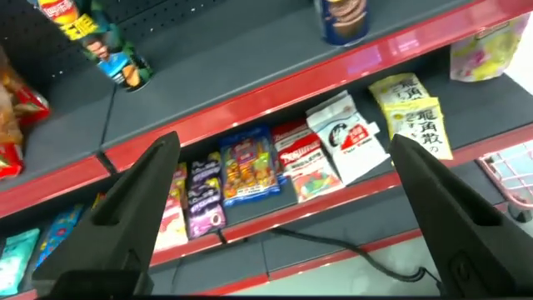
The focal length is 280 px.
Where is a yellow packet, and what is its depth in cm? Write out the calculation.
Pixel: (400, 88)
Opposite edges: (374, 97), (420, 83)
Size in the image = √((420 - 374)² + (97 - 83)²) = 48 px
Actual size ≈ 13.0 cm
Depth = focal length · actual size / size in the image = 280 · 13.0 / 48 = 75.8 cm
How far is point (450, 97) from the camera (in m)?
0.746
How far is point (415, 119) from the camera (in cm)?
71.6
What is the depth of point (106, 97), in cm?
52.2
